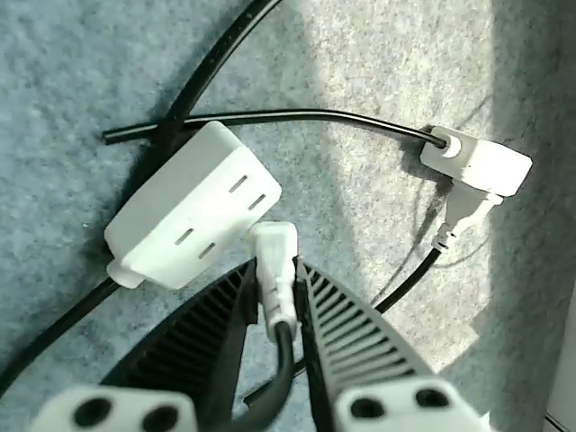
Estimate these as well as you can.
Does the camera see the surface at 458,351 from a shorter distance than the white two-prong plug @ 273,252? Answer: no
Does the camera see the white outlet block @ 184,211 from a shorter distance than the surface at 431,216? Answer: yes
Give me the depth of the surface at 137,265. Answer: 11.9 cm
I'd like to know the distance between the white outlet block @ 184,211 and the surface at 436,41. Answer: 12.9 cm
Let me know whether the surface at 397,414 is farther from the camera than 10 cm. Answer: no
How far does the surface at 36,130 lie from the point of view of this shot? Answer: 10.8 cm
